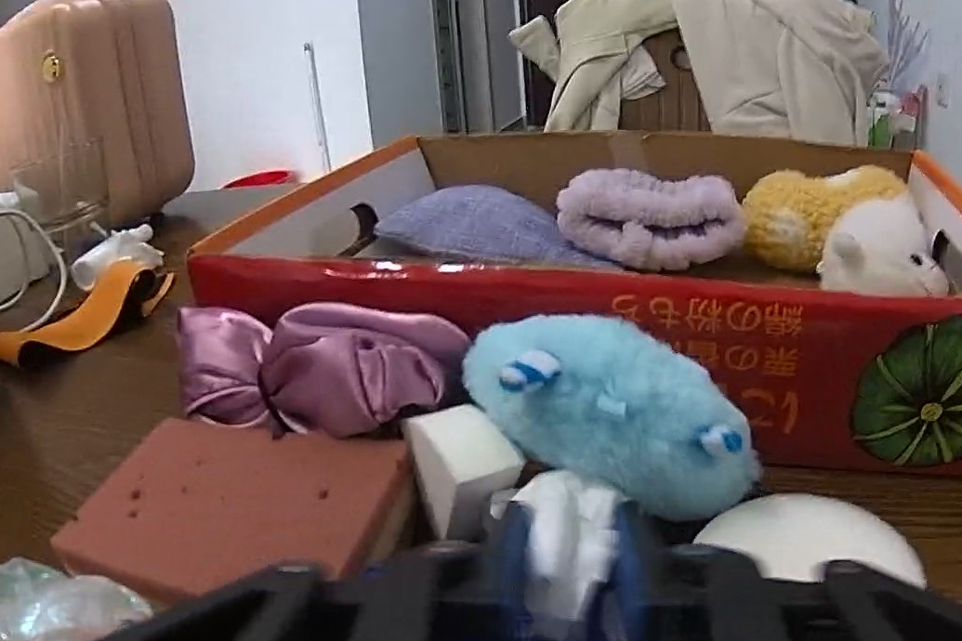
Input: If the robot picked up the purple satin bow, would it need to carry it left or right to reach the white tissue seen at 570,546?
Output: Right.
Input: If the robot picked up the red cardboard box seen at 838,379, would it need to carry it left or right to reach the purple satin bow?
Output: Left.
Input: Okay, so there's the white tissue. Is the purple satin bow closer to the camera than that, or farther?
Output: Farther.
